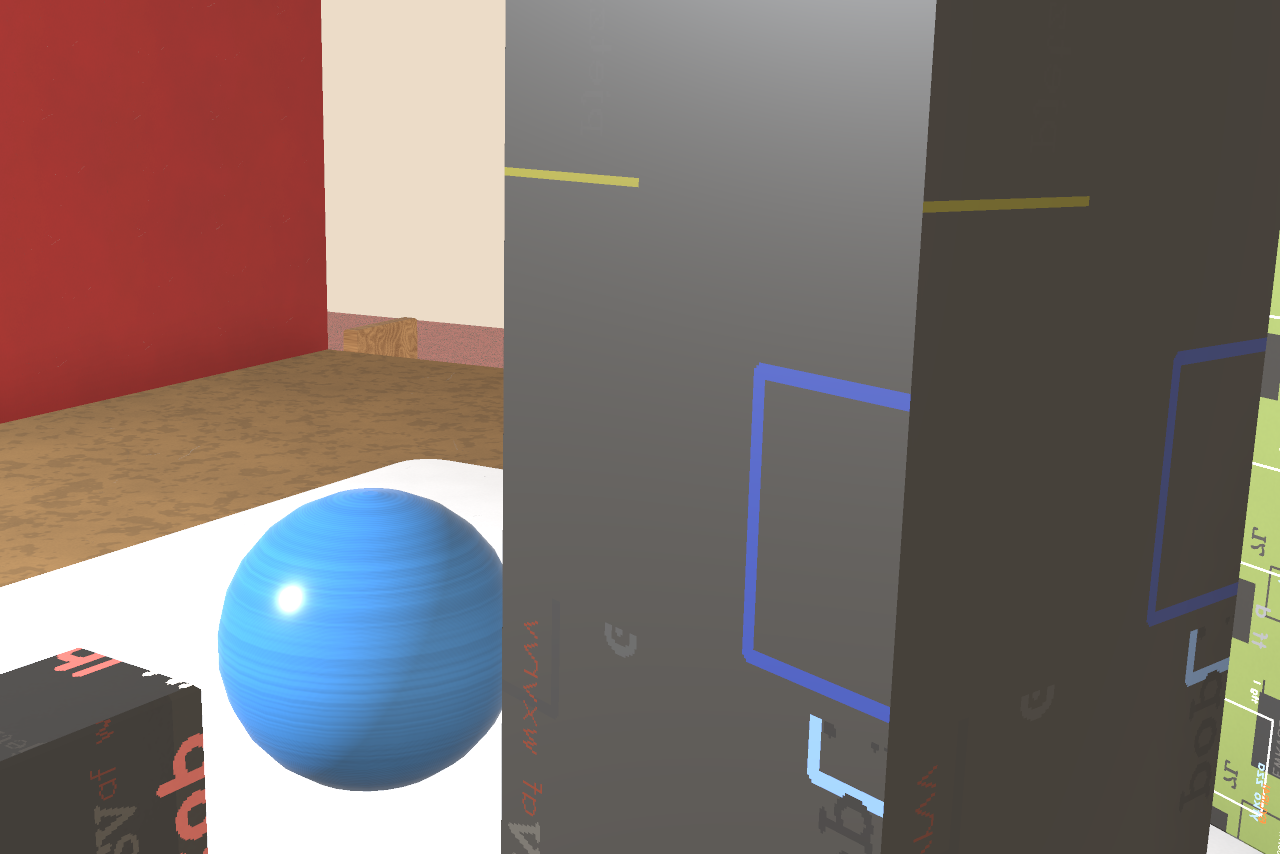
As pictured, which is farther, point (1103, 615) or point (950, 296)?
point (1103, 615)

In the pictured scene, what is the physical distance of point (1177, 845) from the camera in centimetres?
19.0

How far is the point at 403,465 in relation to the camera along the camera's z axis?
65.6 cm

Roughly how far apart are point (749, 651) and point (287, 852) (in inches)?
7.56

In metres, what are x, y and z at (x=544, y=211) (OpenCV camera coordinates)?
(-0.012, -0.026, 0.180)

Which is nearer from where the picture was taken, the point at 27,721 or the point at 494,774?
the point at 27,721

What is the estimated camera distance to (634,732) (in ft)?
0.584

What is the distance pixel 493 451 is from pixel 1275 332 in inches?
17.02

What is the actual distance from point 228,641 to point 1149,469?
0.221 metres

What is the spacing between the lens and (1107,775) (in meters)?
0.175

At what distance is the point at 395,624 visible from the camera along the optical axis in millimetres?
314

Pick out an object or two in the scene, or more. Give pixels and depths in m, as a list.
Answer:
- ball (365, 639): 0.312 m

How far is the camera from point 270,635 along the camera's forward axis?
12.43 inches

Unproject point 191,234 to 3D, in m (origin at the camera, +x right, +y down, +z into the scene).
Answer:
(-0.259, -0.111, 0.846)

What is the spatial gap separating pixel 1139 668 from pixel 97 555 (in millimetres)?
429

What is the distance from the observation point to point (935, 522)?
0.145 meters

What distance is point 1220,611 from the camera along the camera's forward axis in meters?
0.186

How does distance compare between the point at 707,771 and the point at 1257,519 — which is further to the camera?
the point at 1257,519
